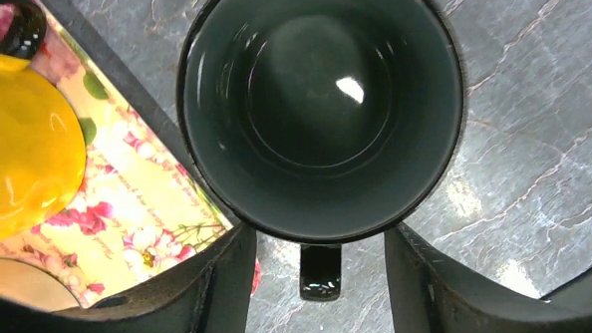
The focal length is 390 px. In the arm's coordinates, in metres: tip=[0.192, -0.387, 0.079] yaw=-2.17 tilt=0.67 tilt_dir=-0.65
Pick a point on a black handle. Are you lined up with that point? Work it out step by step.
Black handle: at (21, 43)
Going straight down, the gripper lands at: (320, 228)
Gap right in the image ≈ -0.132 m
Gap up in the image ≈ 0.073 m
Image right, in the arm's axes = (cos(yaw), sin(yaw)) = (cos(-2.17), sin(-2.17)) = (-0.564, -0.826)
Image up, in the arm's axes = (-sin(yaw), cos(yaw)) = (0.826, -0.564)
Move = gap right × image right + gap up × image up = -0.132 × (-0.564, -0.826) + 0.073 × (0.826, -0.564) = (0.135, 0.068) m
Goal = tip + move = (0.192, -0.387) + (0.135, 0.068) = (0.327, -0.319) m
Length of the move = √(0.135² + 0.068²) = 0.151 m
Lined up (within 0.02 m)? 0.151 ≥ 0.02, so no
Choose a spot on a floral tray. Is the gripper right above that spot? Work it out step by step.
Floral tray: at (138, 217)
Going straight down, the gripper lands at: (320, 228)
Gap right in the image ≈ -0.098 m
Gap up in the image ≈ -0.015 m (as if seen from straight overhead; perspective puts the point's pixel above the landing spot)
Image right, in the arm's axes = (cos(yaw), sin(yaw)) = (cos(-2.17), sin(-2.17)) = (-0.564, -0.826)
Image up, in the arm's axes = (-sin(yaw), cos(yaw)) = (0.826, -0.564)
Move = gap right × image right + gap up × image up = -0.098 × (-0.564, -0.826) + (-0.015) × (0.826, -0.564) = (0.043, 0.089) m
Goal = tip + move = (0.192, -0.387) + (0.043, 0.089) = (0.235, -0.298) m
Length of the move = √(0.043² + 0.089²) = 0.099 m
Lined up (within 0.02 m)? 0.099 ≥ 0.02, so no
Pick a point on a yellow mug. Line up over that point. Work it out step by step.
Yellow mug: at (43, 151)
Going straight down, the gripper lands at: (320, 228)
Gap right in the image ≈ -0.120 m
Gap up in the image ≈ 0.027 m
Image right, in the arm's axes = (cos(yaw), sin(yaw)) = (cos(-2.17), sin(-2.17)) = (-0.564, -0.826)
Image up, in the arm's axes = (-sin(yaw), cos(yaw)) = (0.826, -0.564)
Move = gap right × image right + gap up × image up = -0.120 × (-0.564, -0.826) + 0.027 × (0.826, -0.564) = (0.090, 0.084) m
Goal = tip + move = (0.192, -0.387) + (0.090, 0.084) = (0.282, -0.303) m
Length of the move = √(0.090² + 0.084²) = 0.123 m
Already lined up (within 0.02 m)? 0.123 ≥ 0.02, so no
